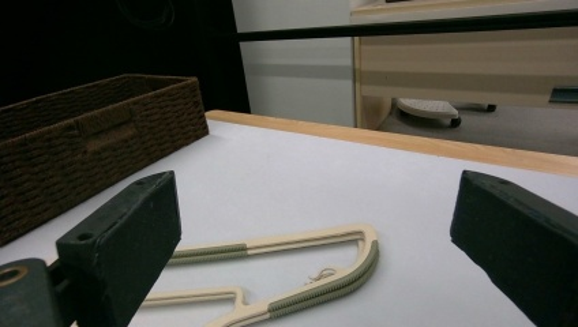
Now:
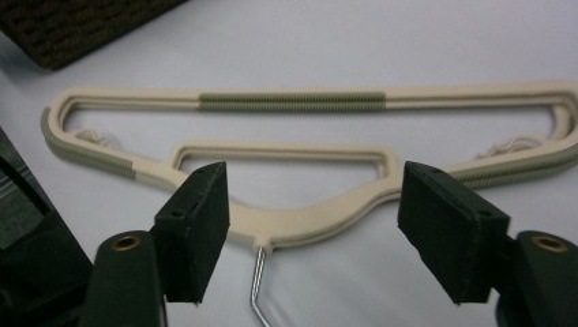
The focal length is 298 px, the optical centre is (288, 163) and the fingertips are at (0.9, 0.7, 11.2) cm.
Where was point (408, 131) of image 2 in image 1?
[260, 271]
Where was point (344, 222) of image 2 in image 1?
out of view
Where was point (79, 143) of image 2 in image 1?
out of view
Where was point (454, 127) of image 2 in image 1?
[292, 263]
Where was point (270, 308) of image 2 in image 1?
out of view
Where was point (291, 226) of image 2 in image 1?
out of view
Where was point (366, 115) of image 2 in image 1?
[235, 260]
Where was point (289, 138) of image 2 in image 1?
[174, 286]
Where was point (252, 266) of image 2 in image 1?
out of view
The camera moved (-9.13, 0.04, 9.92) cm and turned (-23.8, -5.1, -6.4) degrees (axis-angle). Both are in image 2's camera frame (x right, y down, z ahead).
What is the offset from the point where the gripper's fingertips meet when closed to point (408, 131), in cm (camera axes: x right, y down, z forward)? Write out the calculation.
In image 1: (260, 271)
Lens distortion: small
Without the rotation = (260, 271) rotated by (23.8, 5.1, 6.4) degrees = (283, 141)
Shift in x = 283 - 408 = -125 px
Pixels from centre = 283 - 288 = -5 px
Depth = (focal length * move right - pixels from centre * move ahead) / shift = (298 * (-9.13) - (-5) * 9.92) / (-125) = (-2720.74 - (-49.6)) / (-125) = -2671.14 / (-125) = 21.4 cm
Right of the camera = (x - centre x) * depth / focal length = (408 - 288) * 21.4 / 298 = 8.6 cm
Down from the camera = (y - centre y) * depth / focal length = (131 - 163) * 21.4 / 298 = -2.3 cm
From the fingertips = (right, down, depth) - fingertips = (8.6, -2.3, 21.4) - (0.9, 0.7, 11.2) = (7.7, -3.0, 10.2) cm
Between the fingers? no
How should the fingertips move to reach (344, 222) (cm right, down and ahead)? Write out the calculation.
In image 1: out of view, so can't triangulate
Estimated depth ≈ 17.6 cm
Right of the camera = (x - centre x) * depth / focal length = (344 - 288) * 17.6 / 298 = 3.3 cm
Down from the camera = (y - centre y) * depth / focal length = (222 - 163) * 17.6 / 298 = 3.5 cm
From the fingertips = (right, down, depth) - fingertips = (3.3, 3.5, 17.6) - (0.9, 0.7, 11.2) = (2.4, 2.8, 6.4) cm
Between the fingers? no
